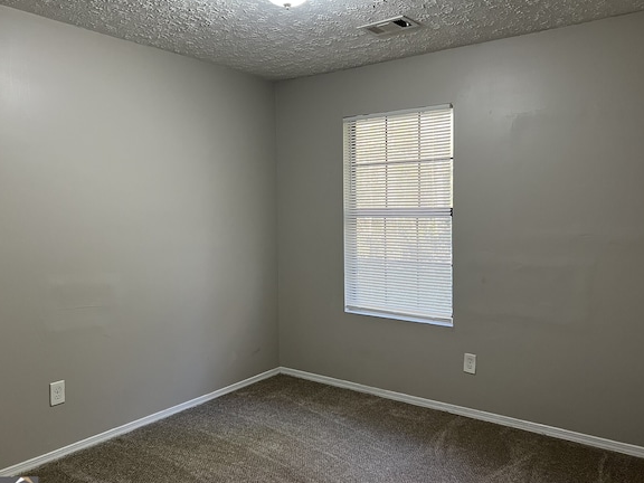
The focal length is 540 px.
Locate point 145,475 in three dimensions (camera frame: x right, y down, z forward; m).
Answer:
(-0.92, 1.22, 2.80)

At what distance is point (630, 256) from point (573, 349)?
63 cm

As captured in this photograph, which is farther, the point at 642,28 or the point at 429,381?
the point at 429,381

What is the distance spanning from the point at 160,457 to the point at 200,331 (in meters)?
1.02

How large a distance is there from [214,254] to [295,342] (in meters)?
1.06

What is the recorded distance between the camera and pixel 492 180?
341 cm

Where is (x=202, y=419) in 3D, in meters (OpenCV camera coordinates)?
(-0.79, 1.18, 3.56)

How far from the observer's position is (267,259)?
4.40m

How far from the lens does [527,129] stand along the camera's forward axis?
327 centimetres

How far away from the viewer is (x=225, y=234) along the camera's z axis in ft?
13.2

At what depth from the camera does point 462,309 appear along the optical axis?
141 inches

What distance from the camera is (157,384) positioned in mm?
3571

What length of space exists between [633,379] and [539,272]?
75 centimetres

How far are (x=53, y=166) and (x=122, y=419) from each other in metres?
1.60

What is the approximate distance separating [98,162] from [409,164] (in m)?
2.03

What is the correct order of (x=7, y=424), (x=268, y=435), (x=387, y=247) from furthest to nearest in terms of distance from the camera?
(x=387, y=247), (x=268, y=435), (x=7, y=424)

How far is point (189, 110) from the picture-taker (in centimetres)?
371

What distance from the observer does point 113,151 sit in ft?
10.7

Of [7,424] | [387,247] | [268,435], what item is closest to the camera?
[7,424]

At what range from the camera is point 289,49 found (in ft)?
11.5

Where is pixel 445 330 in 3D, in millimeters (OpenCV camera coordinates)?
(835, 601, 3659)

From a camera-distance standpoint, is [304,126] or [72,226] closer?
[72,226]

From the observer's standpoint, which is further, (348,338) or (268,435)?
(348,338)
